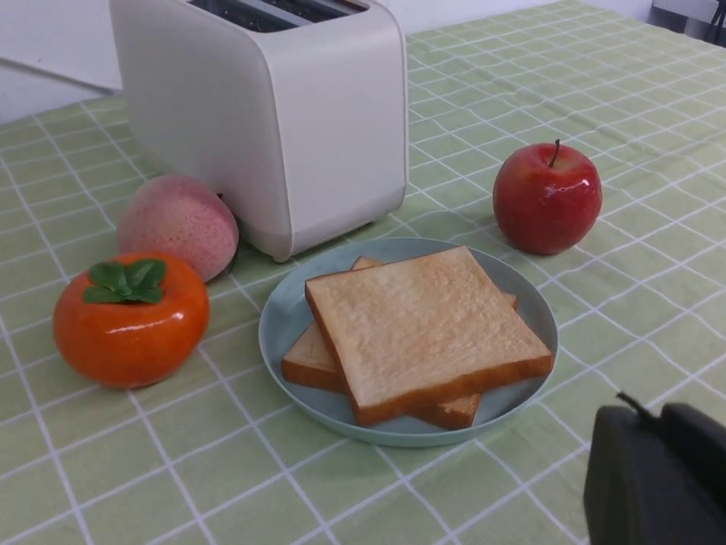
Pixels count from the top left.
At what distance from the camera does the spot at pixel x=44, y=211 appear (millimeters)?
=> 557 millimeters
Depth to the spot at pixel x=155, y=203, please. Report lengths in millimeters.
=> 441 millimeters
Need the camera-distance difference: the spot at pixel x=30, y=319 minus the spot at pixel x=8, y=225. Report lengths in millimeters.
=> -90 millimeters
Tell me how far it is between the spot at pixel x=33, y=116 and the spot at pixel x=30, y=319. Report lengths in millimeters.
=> 344 millimeters
